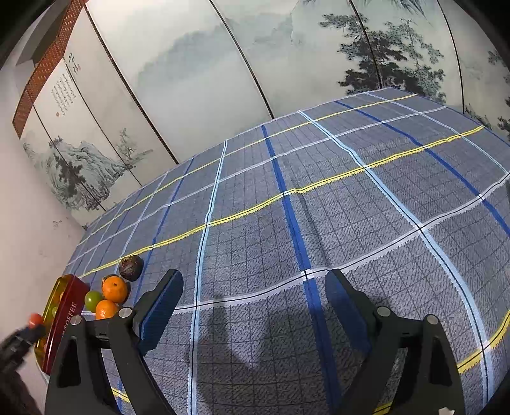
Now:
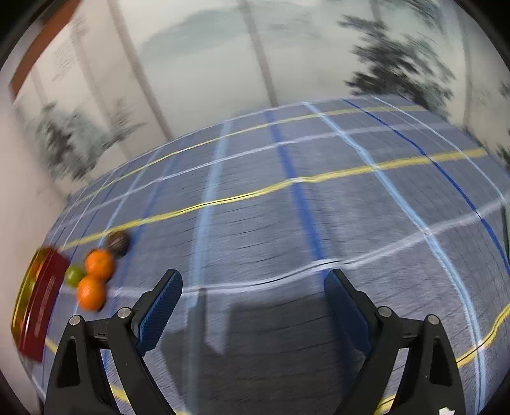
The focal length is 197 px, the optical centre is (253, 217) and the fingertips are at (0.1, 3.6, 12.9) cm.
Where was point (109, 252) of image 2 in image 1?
[123, 276]
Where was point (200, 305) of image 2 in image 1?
[201, 319]
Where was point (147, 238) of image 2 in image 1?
[157, 262]
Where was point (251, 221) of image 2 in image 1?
[246, 237]
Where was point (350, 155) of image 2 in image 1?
[341, 159]
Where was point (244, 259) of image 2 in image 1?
[240, 273]
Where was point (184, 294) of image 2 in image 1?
[188, 309]
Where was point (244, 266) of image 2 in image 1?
[240, 280]
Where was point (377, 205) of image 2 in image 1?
[369, 206]
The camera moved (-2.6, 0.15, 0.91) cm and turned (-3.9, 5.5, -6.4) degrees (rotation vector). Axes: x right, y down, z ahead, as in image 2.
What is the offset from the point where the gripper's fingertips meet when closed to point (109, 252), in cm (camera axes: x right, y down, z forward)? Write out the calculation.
Same point in image 1: (123, 276)
Lens distortion: noticeable, but triangulation still works here
With the camera's turn undone = (123, 276) rotated by (3.9, -5.5, 6.4) degrees = (91, 249)
Disparity in x = 91 - 109 = -18 px
Pixels from centre = 91 - 253 = -162 px
Depth = (focal length × move right - pixels from centre × move ahead) / disparity = (197 × (-2.6) - (-162) × 0.91) / (-18) = (-512.2 - (-147.42)) / (-18) = -364.78 / (-18) = 20.3 cm
Right of the camera ≈ -18.8 cm
Down from the camera ≈ 4.5 cm
From the fingertips = (right, down, depth) - fingertips = (-18.8, 4.5, 20.3) - (0.1, 3.6, 12.9) = (-18.9, 0.9, 7.4) cm
If I closed now, would that point be between the fingertips? no
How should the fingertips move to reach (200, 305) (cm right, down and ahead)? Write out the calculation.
Same point in image 1: (201, 319)
Lens distortion: too large to triangulate
Estimated depth ≈ 14.3 cm
Right of the camera ≈ -4.3 cm
Down from the camera ≈ 7.1 cm
From the fingertips = (right, down, depth) - fingertips = (-4.3, 7.1, 14.3) - (0.1, 3.6, 12.9) = (-4.4, 3.5, 1.4) cm
If I closed now, would that point be between the fingertips? no
